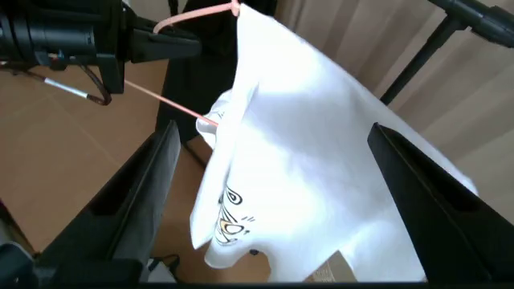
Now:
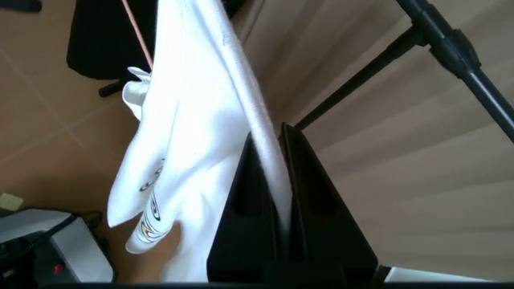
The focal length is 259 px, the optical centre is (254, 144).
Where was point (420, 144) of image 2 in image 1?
[489, 133]
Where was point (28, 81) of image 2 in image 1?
[104, 149]
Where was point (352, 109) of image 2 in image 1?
[402, 113]
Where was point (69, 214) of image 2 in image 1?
[152, 260]
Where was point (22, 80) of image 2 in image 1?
[100, 149]
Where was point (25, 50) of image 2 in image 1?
[100, 124]
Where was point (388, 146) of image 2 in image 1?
[452, 142]
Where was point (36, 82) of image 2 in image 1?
[110, 148]
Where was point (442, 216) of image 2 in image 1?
out of view
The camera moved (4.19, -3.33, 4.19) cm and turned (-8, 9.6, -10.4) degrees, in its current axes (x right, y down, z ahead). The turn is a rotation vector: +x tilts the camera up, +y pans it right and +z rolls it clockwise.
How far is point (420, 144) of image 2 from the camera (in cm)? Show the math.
In image 1: (489, 133)
Lens distortion: too large to triangulate
Depth ~ 89.4 cm
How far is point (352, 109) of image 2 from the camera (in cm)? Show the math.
In image 1: (402, 113)
Lens distortion: small
Without the rotation = (402, 113) rotated by (8, -9.6, 10.4) degrees = (357, 102)
Disparity in y = 102 - 109 = -7 px, too small to triangulate
Depth ~ 103.2 cm
